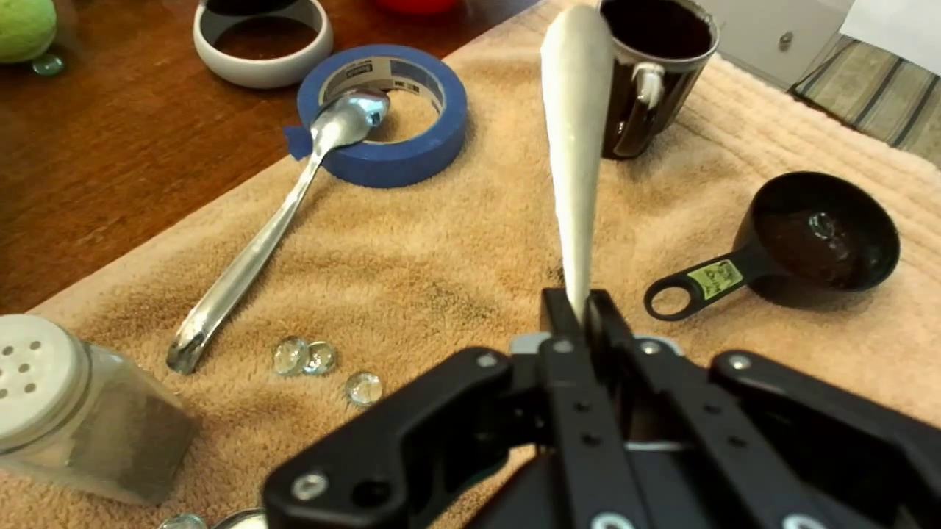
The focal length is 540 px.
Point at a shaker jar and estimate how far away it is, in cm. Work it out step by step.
Position in the image: (124, 433)
Endpoints: (69, 488), (105, 348)
Span in the image = sqrt((105 - 69)^2 + (488 - 348)^2) = 145 px
Actual span: about 4.9 cm
Depth = focal length * actual span / span in the image = 540 * 4.9 / 145 = 18.2 cm
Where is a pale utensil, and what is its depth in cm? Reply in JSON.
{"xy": [577, 124], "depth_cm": 17.4}
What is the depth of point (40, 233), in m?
0.305
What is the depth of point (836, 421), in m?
0.100
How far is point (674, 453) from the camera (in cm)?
9.4
